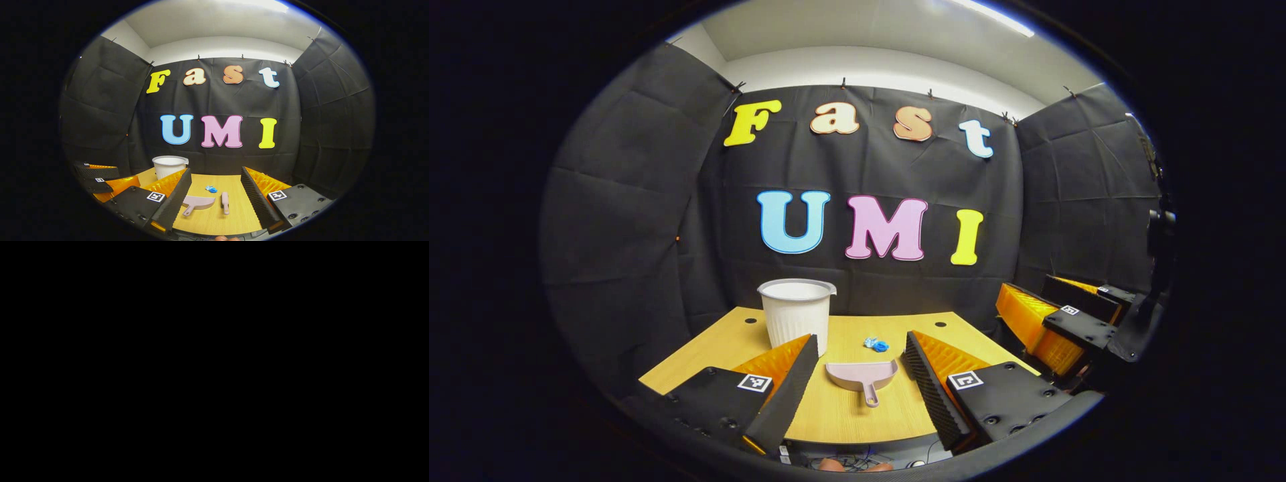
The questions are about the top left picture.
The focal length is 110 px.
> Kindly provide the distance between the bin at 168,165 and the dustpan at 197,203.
About 0.275 m apart.
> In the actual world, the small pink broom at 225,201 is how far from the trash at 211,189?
Approximately 0.178 m.
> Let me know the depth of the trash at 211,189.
About 0.548 m from the camera.
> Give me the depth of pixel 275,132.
I'd say 0.850 m.
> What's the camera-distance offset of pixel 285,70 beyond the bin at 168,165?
Depth difference is 0.434 m.
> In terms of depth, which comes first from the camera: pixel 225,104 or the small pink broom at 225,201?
The small pink broom at 225,201 sits closer.
